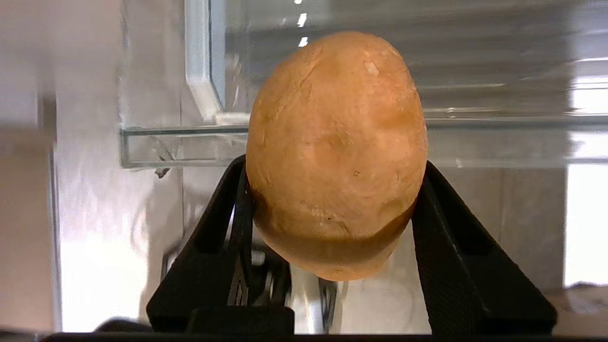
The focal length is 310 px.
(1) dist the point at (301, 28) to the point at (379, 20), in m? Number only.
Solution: 0.094
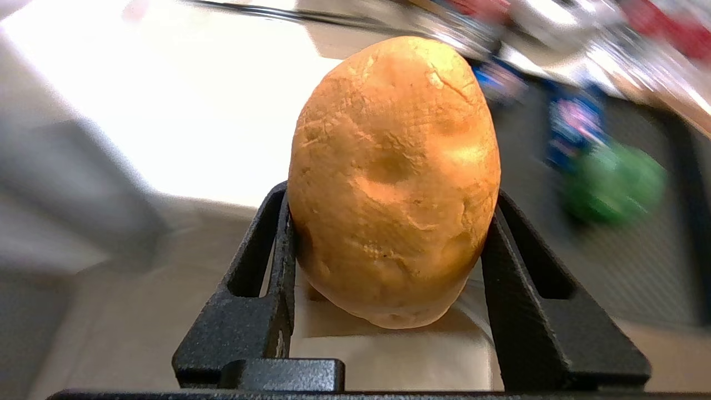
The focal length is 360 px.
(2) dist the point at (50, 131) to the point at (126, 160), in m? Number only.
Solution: 0.091
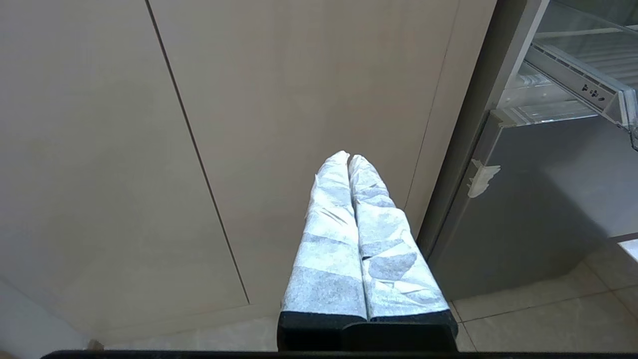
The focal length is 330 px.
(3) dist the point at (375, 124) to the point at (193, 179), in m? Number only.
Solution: 0.367
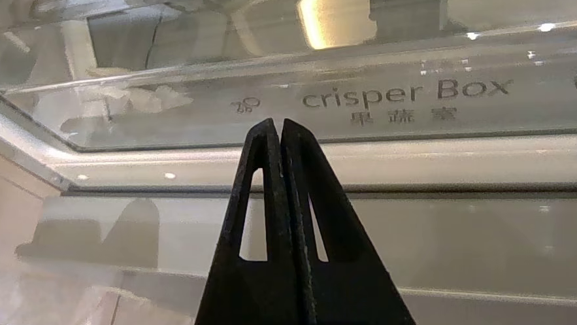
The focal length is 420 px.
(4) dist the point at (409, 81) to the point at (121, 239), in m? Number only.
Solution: 0.227
